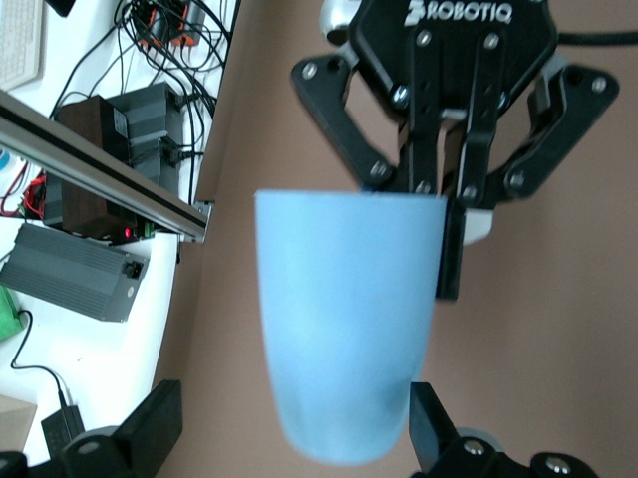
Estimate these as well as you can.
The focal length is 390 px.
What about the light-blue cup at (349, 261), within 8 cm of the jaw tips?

Yes

